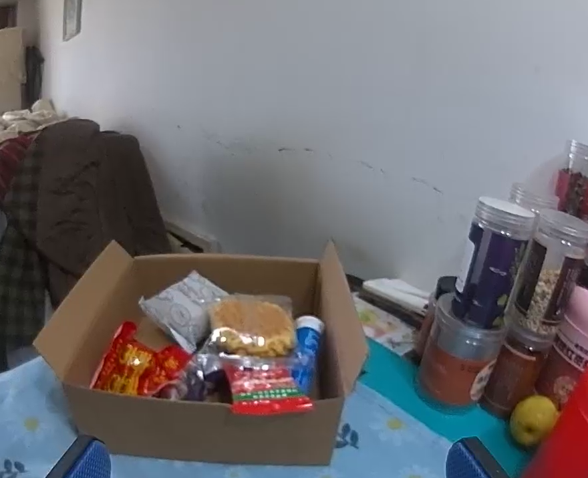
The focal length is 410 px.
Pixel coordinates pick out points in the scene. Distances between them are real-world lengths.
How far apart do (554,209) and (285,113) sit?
1.823 ft

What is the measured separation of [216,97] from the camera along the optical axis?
95.3 cm

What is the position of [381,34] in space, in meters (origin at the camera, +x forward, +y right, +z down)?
(0.605, 0.142, -0.340)

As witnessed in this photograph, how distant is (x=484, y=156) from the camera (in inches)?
20.79

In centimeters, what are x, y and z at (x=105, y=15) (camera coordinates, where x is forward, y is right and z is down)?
(138.4, -73.8, -95.5)

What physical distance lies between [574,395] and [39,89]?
126.24 inches

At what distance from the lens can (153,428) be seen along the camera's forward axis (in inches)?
11.39

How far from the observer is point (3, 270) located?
2.326 feet

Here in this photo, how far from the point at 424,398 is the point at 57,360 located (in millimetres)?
372

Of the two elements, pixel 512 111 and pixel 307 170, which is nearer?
pixel 512 111

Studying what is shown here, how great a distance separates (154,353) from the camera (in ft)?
1.193

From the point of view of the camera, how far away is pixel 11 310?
70.9cm

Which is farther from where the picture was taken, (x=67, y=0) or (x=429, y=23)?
(x=67, y=0)

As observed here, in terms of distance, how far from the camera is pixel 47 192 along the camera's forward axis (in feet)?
2.548

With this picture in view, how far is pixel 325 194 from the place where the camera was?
0.768 m

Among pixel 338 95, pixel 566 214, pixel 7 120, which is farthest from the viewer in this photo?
pixel 7 120

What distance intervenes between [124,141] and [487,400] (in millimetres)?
961

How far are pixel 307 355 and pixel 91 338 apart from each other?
0.687ft

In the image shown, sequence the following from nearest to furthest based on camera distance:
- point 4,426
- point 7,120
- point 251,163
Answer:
point 4,426 < point 251,163 < point 7,120

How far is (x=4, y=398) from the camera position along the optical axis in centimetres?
32.4

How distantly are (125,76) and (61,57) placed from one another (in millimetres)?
1050

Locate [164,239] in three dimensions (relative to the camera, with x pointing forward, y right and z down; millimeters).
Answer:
(1023, -331, -7)

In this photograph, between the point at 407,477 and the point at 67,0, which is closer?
the point at 407,477
